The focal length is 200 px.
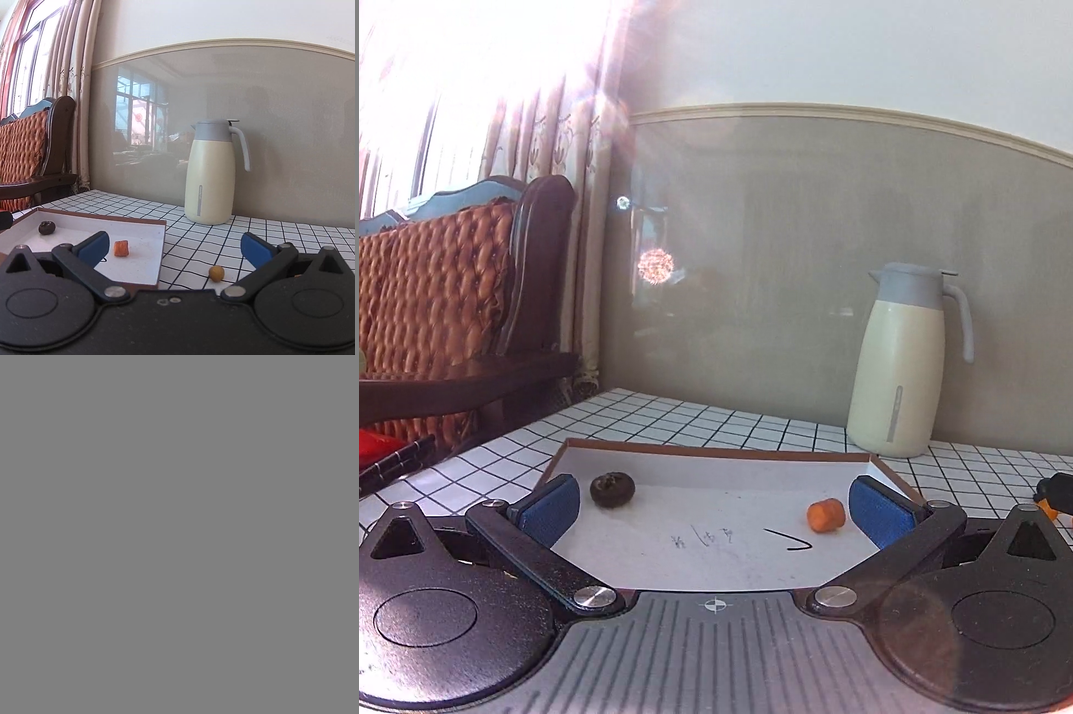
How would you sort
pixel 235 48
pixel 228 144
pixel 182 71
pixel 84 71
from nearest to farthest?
pixel 228 144, pixel 235 48, pixel 182 71, pixel 84 71

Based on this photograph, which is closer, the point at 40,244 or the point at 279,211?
the point at 40,244

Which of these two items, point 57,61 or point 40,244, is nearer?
point 40,244

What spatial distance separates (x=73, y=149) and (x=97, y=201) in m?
0.303

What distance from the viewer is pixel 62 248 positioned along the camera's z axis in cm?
7.9

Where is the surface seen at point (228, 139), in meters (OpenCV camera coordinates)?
(0.129, -0.096, 0.499)

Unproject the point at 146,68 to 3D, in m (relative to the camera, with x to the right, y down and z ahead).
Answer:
(-0.115, -0.407, 0.684)

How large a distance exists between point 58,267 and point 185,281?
0.853ft

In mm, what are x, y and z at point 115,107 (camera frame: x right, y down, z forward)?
(-245, -284, 759)

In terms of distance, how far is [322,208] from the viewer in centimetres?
50.5

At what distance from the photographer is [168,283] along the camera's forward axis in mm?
286

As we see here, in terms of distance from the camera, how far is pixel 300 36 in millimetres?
458

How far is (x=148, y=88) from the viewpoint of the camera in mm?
692

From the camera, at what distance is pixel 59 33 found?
740 millimetres

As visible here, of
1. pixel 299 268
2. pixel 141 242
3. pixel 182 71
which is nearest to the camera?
pixel 299 268

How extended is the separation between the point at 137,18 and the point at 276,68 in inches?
24.50

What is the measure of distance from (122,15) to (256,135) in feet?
2.704

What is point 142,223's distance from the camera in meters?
0.421

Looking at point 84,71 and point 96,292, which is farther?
point 84,71

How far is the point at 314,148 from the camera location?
499mm

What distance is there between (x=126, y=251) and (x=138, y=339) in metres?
0.331

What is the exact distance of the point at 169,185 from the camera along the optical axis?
70.2cm

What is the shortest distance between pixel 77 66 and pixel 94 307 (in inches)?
38.33
